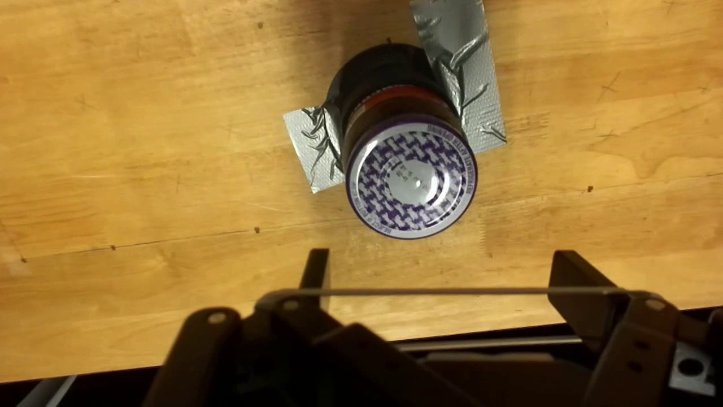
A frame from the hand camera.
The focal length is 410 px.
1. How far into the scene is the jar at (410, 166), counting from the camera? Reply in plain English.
That's 19.4 centimeters.
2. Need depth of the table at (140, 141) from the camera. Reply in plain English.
Maybe 33.2 centimeters.
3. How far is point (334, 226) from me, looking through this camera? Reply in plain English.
Estimated at 37.0 centimeters.
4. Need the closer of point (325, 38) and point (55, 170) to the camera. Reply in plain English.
Point (325, 38) is closer to the camera.
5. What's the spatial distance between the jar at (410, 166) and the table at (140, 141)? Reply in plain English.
It comes to 24.6 centimeters.
